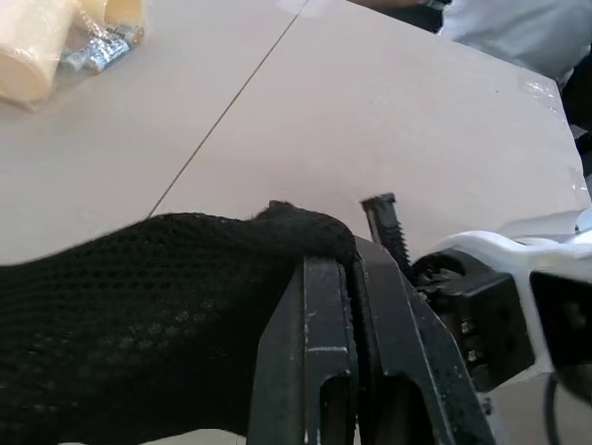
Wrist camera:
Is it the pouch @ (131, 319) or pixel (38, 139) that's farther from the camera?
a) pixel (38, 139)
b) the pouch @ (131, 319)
a) pixel (38, 139)
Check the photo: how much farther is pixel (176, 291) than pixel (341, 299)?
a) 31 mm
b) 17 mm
a) 31 mm
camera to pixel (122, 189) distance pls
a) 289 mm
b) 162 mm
a) 289 mm
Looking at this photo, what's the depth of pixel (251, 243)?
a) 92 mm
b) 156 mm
a) 92 mm
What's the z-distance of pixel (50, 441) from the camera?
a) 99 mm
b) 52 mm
a) 99 mm
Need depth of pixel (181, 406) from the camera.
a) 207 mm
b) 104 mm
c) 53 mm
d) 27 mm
b) 104 mm
